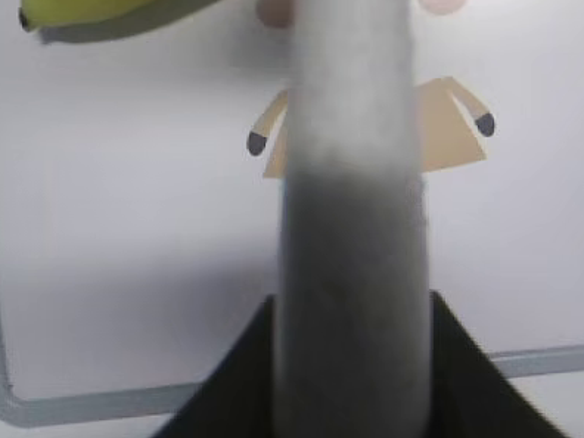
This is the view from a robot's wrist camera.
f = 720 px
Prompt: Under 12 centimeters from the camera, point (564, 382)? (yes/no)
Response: No

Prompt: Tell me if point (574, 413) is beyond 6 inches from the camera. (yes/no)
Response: Yes

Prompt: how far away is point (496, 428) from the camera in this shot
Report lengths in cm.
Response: 7.9 centimeters

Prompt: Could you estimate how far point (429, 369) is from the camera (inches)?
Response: 3.6 inches

